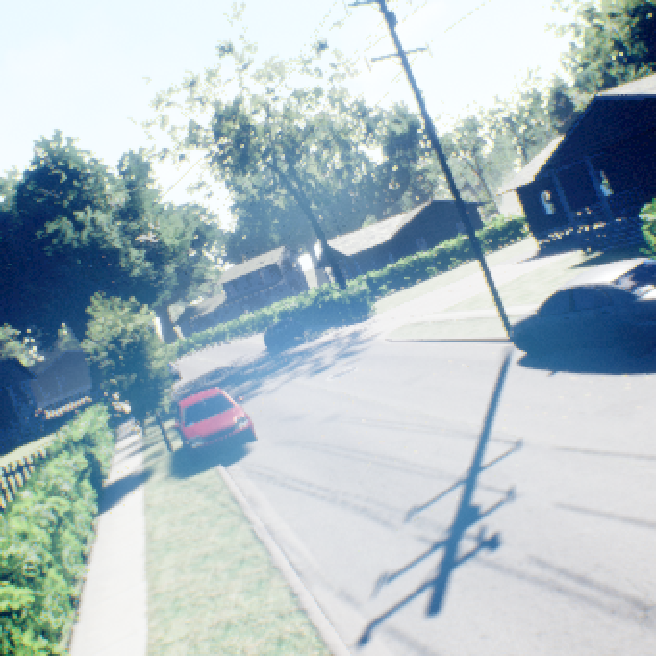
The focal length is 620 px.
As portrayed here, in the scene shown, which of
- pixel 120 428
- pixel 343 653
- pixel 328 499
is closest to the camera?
pixel 343 653

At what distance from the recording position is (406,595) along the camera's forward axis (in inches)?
293

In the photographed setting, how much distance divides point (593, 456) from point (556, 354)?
245 inches

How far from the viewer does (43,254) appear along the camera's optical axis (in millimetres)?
57221

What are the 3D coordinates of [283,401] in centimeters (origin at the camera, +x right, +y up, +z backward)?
(-164, -255, -2251)

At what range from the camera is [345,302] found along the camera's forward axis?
1648 inches

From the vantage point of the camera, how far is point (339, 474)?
12.4m

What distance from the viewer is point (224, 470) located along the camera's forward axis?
15.7m

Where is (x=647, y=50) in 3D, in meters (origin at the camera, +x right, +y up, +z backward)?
(30.16, 26.35, -57.10)

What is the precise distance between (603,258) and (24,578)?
25.1 metres

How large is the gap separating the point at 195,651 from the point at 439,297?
30256 millimetres

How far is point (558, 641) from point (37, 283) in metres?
57.2

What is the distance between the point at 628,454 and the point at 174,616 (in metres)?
6.61

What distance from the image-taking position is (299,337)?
4420 cm

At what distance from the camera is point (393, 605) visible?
7.37 metres

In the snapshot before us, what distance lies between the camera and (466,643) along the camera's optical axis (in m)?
6.27

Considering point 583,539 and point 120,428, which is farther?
point 120,428

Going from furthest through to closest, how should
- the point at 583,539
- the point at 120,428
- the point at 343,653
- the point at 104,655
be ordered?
the point at 120,428
the point at 104,655
the point at 583,539
the point at 343,653

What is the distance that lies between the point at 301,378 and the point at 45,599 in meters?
17.5

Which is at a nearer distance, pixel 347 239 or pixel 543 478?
pixel 543 478

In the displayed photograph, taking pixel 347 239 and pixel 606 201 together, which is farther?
pixel 347 239

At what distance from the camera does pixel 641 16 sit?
169ft

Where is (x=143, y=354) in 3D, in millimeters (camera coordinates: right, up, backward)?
(-5965, -804, -19754)
